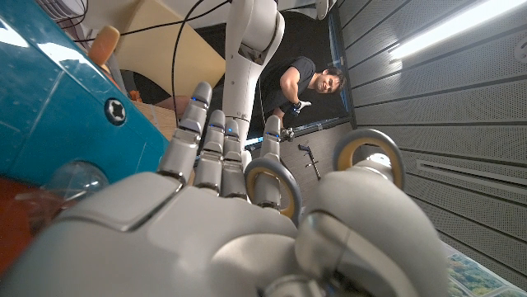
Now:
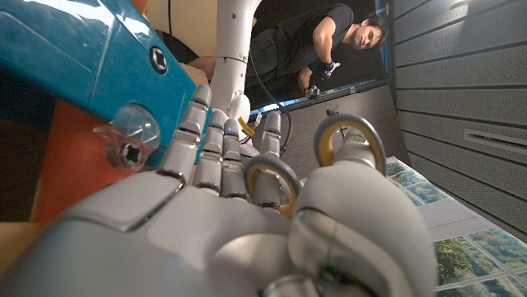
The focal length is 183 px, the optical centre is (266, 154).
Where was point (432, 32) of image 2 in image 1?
[378, 80]
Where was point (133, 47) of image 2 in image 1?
[84, 100]
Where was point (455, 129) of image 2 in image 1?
[409, 159]
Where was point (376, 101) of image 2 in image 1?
[341, 136]
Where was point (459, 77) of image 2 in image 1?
[404, 116]
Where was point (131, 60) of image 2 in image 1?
[79, 114]
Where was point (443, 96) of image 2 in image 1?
[395, 131]
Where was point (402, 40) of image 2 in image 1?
[355, 85]
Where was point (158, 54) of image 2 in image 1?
[115, 106]
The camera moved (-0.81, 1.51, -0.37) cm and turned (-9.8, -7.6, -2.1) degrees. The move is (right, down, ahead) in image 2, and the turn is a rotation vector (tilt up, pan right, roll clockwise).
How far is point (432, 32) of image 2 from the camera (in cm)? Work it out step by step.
In image 1: (378, 80)
Lens distortion: small, but non-square pixels can throw off triangulation
Depth by eye ≈ 139.9 cm
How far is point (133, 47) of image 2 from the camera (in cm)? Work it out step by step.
In image 1: (84, 100)
Lens distortion: small, but non-square pixels can throw off triangulation
Depth by eye ≈ 15.7 cm
